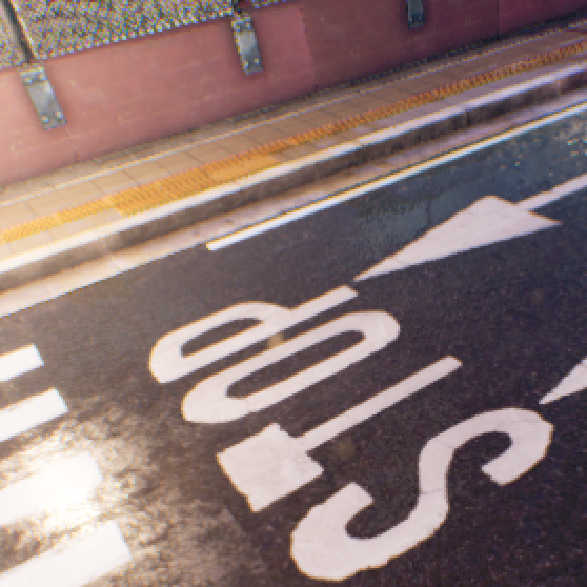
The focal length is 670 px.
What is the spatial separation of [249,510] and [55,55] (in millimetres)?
5832

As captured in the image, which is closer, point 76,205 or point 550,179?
point 550,179

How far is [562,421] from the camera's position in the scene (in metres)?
3.49

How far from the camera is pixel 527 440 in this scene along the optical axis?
3.43m

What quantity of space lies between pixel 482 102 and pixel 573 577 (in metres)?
6.42

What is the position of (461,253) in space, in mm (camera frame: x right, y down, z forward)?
(1368, -305, 5438)

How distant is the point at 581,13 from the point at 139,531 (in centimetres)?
1046

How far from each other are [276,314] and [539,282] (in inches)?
77.1

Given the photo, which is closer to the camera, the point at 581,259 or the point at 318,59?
the point at 581,259

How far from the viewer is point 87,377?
16.3 ft

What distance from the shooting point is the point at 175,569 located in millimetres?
3232

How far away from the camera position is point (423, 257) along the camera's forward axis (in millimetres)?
5506

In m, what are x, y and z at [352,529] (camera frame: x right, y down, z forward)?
(0.29, 1.16, 3.18)

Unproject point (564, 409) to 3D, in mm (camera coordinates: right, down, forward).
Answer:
(1536, 642, 3576)

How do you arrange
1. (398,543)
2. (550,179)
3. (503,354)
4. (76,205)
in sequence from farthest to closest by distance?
(76,205), (550,179), (503,354), (398,543)

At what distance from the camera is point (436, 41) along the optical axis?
9846 mm

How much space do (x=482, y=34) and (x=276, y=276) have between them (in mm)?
6284

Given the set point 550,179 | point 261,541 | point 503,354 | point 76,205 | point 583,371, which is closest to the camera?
point 261,541

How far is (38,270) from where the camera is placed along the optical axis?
21.1ft

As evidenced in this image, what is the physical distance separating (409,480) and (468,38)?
8248 millimetres

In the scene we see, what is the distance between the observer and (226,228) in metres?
6.76

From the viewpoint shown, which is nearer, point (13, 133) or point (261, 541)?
point (261, 541)

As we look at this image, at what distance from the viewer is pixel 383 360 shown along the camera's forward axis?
14.4ft
